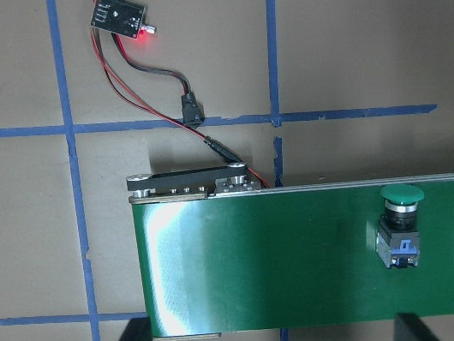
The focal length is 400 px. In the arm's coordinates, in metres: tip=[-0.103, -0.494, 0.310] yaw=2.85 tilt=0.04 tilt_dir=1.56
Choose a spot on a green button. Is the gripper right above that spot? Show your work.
Green button: pixel (397, 193)
Going straight down, the gripper lands at: (250, 202)
Error right in the image ≈ 0.143 m
Error up in the image ≈ 0.010 m
Image right, in the arm's axes = (cos(yaw), sin(yaw)) = (cos(2.85), sin(2.85)) = (-0.958, 0.287)
Image up, in the arm's axes = (-sin(yaw), cos(yaw)) = (-0.287, -0.958)
Move = error right × image right + error up × image up = 0.143 × (-0.958, 0.287) + 0.010 × (-0.287, -0.958) = (-0.140, 0.031) m
Goal = tip + move = (-0.103, -0.494) + (-0.140, 0.031) = (-0.243, -0.463) m
Distance to move = √((-0.140)² + 0.031²) = 0.143 m
Lined up (within 0.02 m)? 0.143 ≥ 0.02, so no
